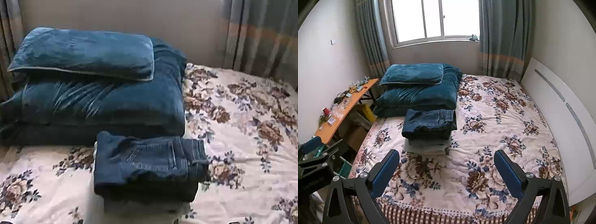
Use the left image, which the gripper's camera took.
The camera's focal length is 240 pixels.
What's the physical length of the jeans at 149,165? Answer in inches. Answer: 11.0
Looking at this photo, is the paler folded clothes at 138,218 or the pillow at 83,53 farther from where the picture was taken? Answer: pillow
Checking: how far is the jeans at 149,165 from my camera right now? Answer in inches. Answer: 23.7
